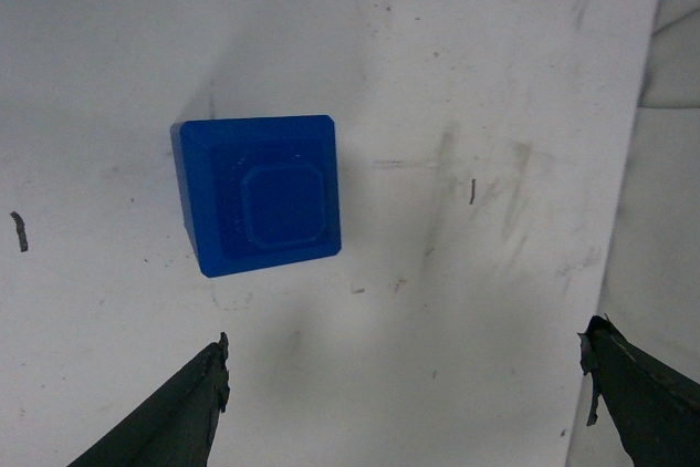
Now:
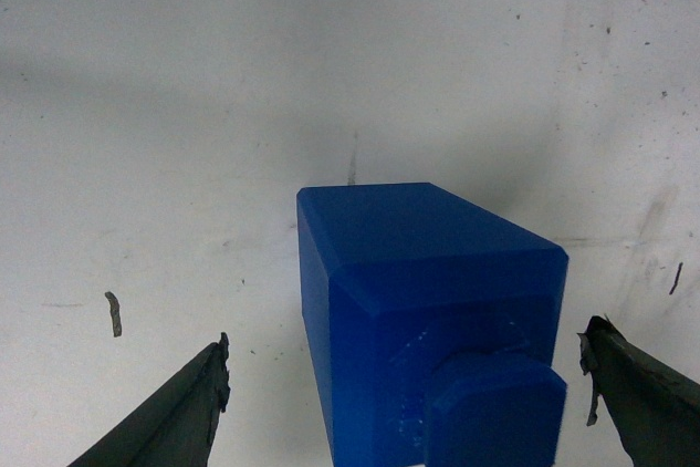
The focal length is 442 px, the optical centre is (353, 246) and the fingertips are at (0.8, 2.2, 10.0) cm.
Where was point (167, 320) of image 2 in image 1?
[68, 235]
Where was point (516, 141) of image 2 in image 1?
[335, 87]
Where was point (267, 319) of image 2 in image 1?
[155, 231]
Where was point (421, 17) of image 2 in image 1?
out of view
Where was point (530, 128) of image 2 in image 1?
[343, 78]
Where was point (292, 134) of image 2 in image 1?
[161, 81]
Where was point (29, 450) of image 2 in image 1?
out of view
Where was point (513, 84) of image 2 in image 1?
[326, 46]
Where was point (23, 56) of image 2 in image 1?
out of view
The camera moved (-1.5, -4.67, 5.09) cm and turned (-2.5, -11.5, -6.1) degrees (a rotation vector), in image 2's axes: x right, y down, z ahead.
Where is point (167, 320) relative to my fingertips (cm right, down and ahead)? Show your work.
In image 1: (68, 235)
Lens distortion: small
Corrected for the turn = (68, 235) rotated by (2.5, 11.5, 6.1) degrees = (183, 195)
Shift in y = 195 − 320 = -125 px
Pixels from centre = 195 − 246 = -51 px
Depth = (focal length × move down − pixels from centre × move ahead) ÷ shift = (442 × (-4.67) − (-51) × 5.09) ÷ (-125) = (-2064.14 − (-259.59)) ÷ (-125) = -1804.55 ÷ (-125) = 14.4 cm
Right of the camera = (x − centre x) × depth ÷ focal length = (167 − 353) × 14.4 ÷ 442 = -6.1 cm
Down from the camera = (y − centre y) × depth ÷ focal length = (320 − 246) × 14.4 ÷ 442 = 2.4 cm
From the fingertips = (right, down, depth) − fingertips = (-6.1, 2.4, 14.4) − (0.8, 2.2, 10.0) = (-6.9, 0.2, 4.4) cm
Between the fingers? no
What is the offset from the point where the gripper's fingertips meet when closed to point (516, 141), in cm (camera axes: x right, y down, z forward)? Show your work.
In image 1: (335, 87)
Lens distortion: small
Corrected for the turn = (335, 87) rotated by (2.5, 11.5, 6.1) degrees = (443, 66)
Shift in y = 66 − 141 = -75 px
Pixels from centre = 66 − 246 = -180 px
Depth = (focal length × move down − pixels from centre × move ahead) ÷ shift = (442 × (-4.67) − (-180) × 5.09) ÷ (-75) = (-2064.14 − (-916.2)) ÷ (-75) = -1147.94 ÷ (-75) = 15.3 cm
Right of the camera = (x − centre x) × depth ÷ focal length = (516 − 353) × 15.3 ÷ 442 = 5.6 cm
Down from the camera = (y − centre y) × depth ÷ focal length = (141 − 246) × 15.3 ÷ 442 = -3.6 cm
From the fingertips = (right, down, depth) − fingertips = (5.6, -3.6, 15.3) − (0.8, 2.2, 10.0) = (4.8, -5.8, 5.3) cm
Between the fingers? no
